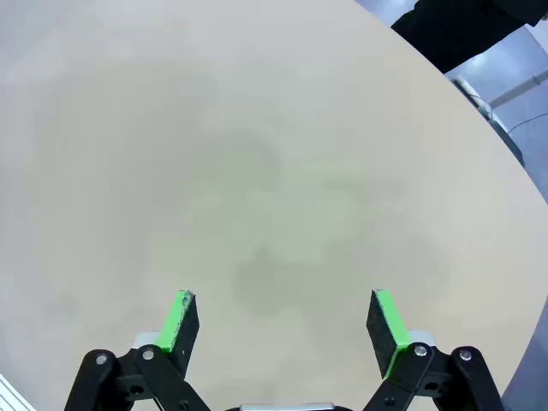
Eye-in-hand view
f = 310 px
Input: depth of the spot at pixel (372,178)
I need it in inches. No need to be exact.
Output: roughly 12 inches
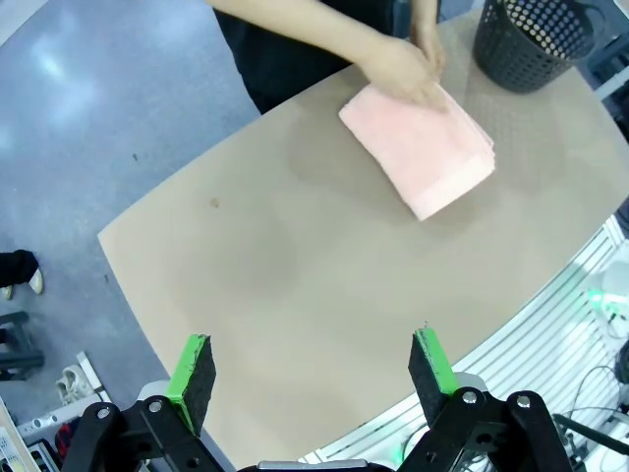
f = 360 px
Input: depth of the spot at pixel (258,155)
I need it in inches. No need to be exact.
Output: roughly 26 inches
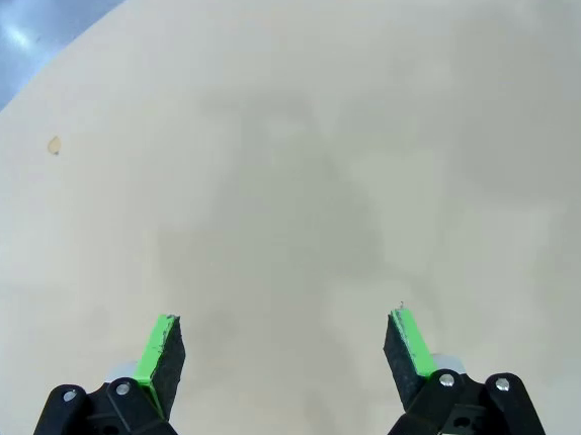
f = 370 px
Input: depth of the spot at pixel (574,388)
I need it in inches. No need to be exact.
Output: roughly 9 inches
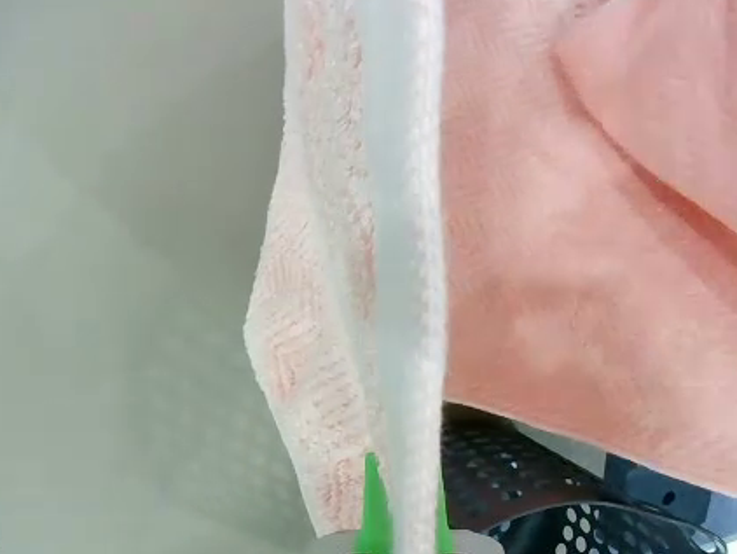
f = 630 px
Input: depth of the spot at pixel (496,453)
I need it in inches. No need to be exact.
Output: roughly 18 inches
